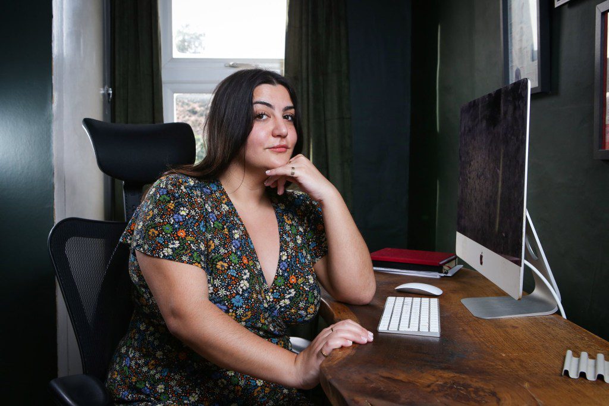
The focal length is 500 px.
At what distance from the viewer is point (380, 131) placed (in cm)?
284

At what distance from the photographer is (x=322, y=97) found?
2680mm

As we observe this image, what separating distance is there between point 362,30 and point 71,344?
2144 millimetres

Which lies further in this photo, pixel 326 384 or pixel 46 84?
pixel 46 84

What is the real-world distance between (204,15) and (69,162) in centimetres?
128

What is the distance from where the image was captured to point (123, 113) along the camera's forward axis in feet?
8.36

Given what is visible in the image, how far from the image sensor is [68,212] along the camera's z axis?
6.61ft

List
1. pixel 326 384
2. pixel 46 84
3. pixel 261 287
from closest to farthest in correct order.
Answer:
pixel 326 384, pixel 261 287, pixel 46 84

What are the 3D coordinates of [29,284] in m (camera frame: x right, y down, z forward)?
(-1.02, 0.30, 1.85)

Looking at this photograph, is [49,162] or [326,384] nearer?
[326,384]

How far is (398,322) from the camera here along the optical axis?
1097mm

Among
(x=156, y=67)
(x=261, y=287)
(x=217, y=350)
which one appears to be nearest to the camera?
(x=217, y=350)

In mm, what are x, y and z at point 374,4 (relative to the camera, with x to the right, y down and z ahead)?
(396, -1113, 2797)

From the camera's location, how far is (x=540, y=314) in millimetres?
1146

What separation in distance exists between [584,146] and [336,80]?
1.56m

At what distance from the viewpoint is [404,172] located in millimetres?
2865

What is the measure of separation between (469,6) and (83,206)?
1.89m

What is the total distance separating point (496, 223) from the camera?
1.09m

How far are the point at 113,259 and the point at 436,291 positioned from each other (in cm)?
86

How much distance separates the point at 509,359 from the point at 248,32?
2448mm

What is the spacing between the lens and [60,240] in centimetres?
120

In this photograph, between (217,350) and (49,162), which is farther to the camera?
(49,162)

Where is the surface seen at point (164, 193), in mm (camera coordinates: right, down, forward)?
(-316, -21, 1123)
